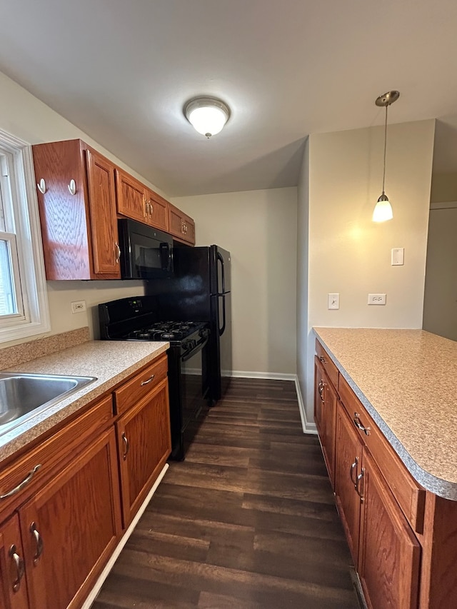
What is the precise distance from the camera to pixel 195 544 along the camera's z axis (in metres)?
1.33

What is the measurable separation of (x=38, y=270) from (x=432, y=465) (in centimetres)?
197

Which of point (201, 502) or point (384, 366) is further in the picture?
point (201, 502)

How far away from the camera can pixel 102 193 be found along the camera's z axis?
1.63 m

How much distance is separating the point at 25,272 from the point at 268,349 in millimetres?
2647

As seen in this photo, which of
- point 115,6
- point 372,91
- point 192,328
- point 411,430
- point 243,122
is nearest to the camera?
point 411,430

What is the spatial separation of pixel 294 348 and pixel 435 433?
266 centimetres

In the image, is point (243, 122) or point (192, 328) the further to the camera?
point (192, 328)

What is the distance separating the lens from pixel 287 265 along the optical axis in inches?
128

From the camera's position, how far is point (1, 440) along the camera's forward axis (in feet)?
2.42

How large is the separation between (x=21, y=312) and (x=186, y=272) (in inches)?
55.7

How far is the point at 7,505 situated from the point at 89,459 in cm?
34

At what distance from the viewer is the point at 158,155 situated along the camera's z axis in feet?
7.52

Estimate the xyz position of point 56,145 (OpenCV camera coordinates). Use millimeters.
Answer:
(-991, -915, 1496)

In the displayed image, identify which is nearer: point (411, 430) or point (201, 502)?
point (411, 430)

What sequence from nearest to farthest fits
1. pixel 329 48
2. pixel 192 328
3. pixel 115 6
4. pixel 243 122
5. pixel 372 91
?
pixel 115 6 → pixel 329 48 → pixel 372 91 → pixel 243 122 → pixel 192 328

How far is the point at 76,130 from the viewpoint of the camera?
6.09 feet

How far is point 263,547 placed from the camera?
1.30 meters

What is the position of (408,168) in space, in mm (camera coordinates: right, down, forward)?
(1314, -994, 1897)

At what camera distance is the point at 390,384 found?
3.33 feet

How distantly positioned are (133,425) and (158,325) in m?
1.23

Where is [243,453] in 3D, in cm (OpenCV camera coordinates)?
(11, 114, 200)

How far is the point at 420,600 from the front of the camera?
0.63 meters
